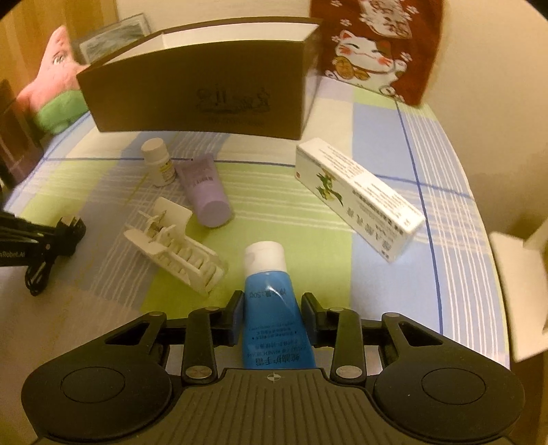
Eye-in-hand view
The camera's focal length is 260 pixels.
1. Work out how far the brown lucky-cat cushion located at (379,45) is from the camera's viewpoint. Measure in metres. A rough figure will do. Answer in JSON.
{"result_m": 0.30}
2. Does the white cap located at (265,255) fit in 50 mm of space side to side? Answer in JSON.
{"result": true}
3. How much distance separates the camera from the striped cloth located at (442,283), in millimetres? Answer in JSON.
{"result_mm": 175}
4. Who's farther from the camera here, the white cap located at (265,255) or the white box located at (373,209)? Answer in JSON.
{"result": "white box"}
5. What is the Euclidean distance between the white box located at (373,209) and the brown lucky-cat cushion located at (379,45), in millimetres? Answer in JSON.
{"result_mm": 328}
